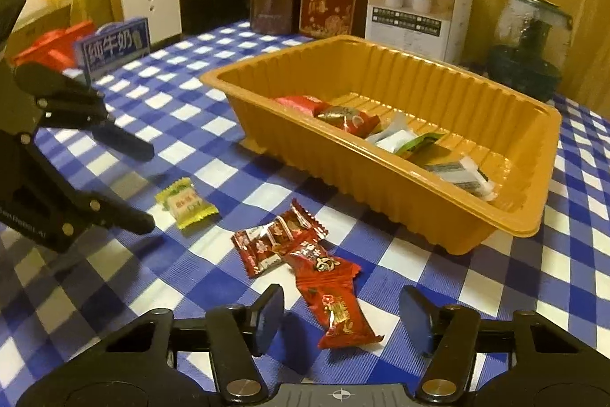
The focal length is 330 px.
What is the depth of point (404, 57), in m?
0.334
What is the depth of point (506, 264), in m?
0.211
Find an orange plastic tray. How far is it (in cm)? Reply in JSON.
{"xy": [506, 129], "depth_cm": 29.8}
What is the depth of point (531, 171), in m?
0.199
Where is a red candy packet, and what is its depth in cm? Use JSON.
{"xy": [261, 246], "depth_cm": 19.5}
